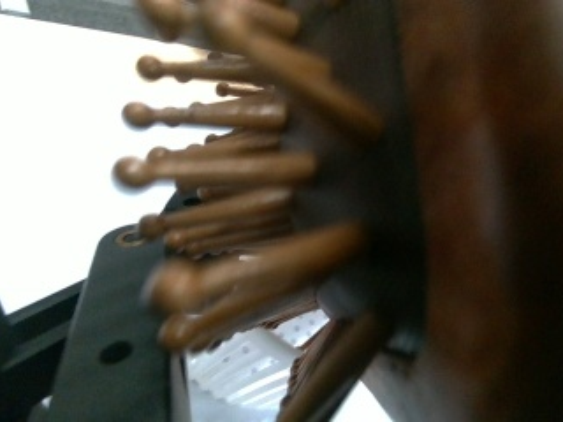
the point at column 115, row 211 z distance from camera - 21.0cm.
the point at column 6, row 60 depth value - 23.7cm.
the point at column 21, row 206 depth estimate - 18.8cm.
